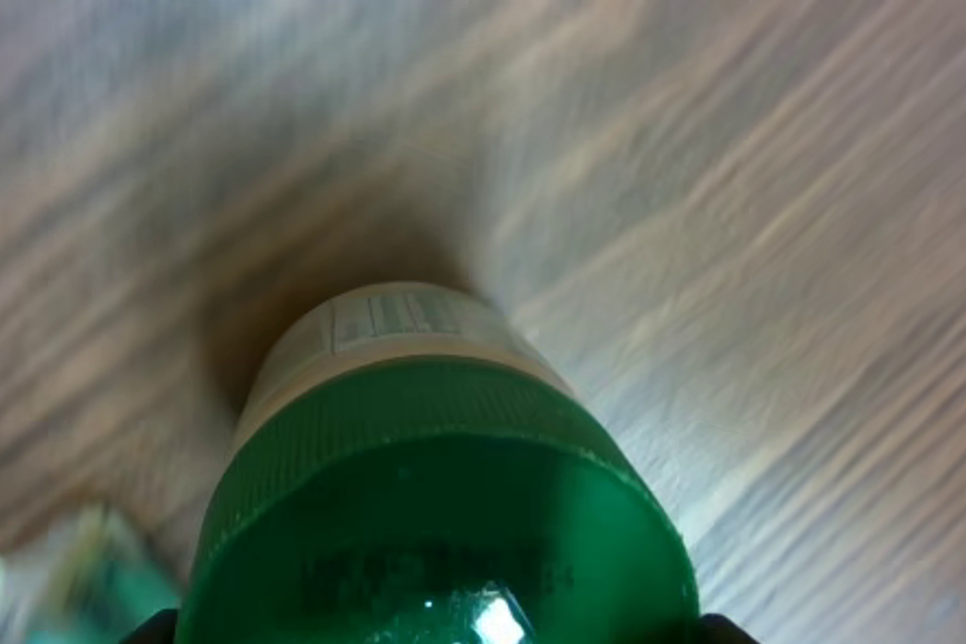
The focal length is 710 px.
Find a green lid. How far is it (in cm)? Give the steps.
Location: (441, 605)
Endpoints: (193, 572), (691, 572)
Apparent size = 691 − 193 = 498 px
Actual size ≈ 6.1 cm
Depth = focal length × actual size / apparent size = 710 × 6.1 / 498 = 8.7 cm
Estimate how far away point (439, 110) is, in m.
0.147
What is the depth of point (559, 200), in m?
0.159
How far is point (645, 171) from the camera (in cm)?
16.0
